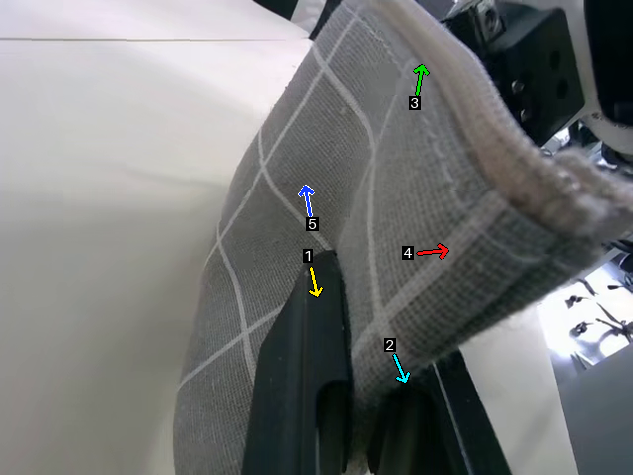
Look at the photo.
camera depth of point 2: 6 cm.
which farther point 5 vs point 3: Point 5.
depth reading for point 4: 5 cm.
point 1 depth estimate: 7 cm.
